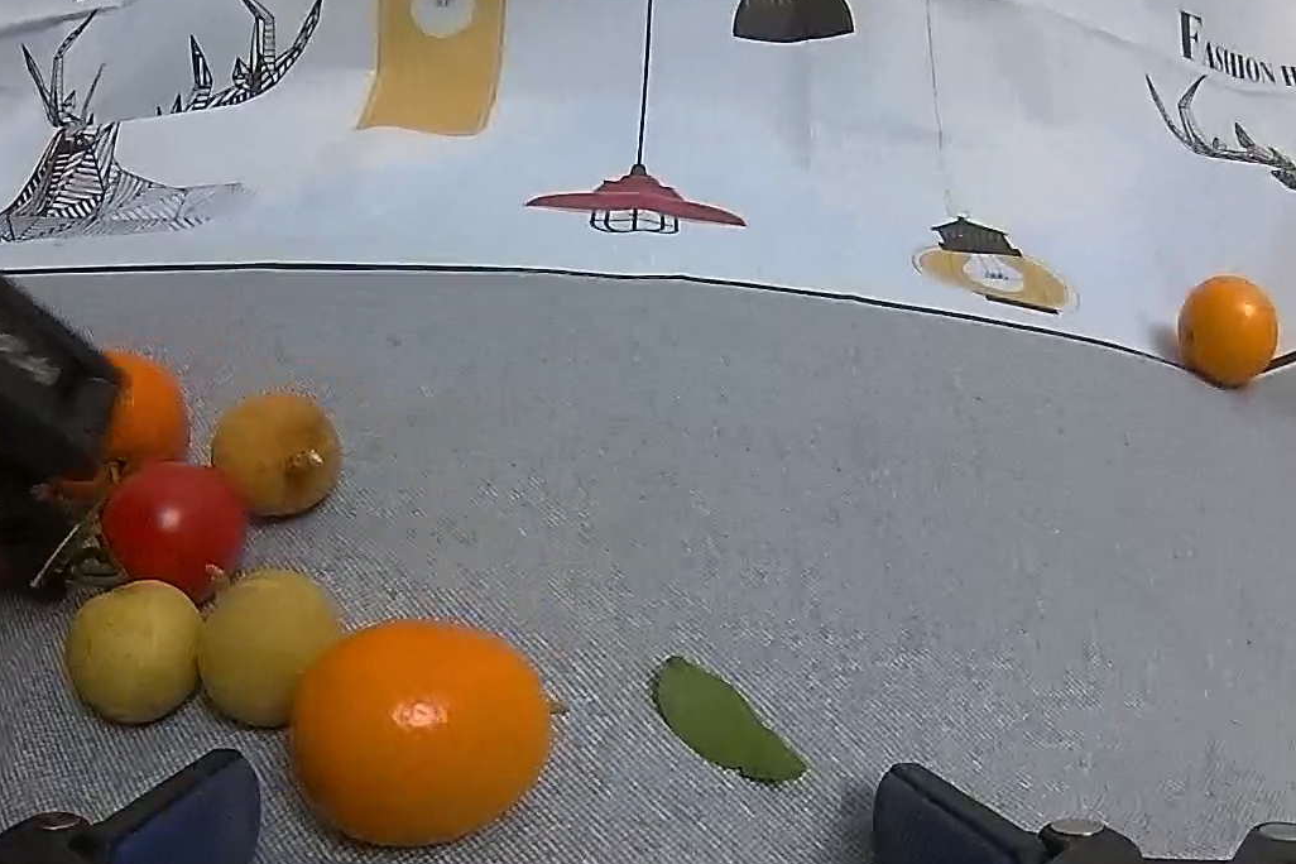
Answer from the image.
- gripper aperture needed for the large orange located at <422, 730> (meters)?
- It measures about 0.041 m.
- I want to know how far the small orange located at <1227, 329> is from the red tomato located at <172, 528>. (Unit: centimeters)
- It's about 32.4 cm.
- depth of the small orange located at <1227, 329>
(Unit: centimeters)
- Around 26.3 cm.
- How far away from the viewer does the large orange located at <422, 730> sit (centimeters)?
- Its depth is about 13.3 cm.
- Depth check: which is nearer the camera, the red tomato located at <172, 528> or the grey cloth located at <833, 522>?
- The red tomato, by the look of it.
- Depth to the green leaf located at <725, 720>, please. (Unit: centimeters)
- Approximately 16.4 cm.
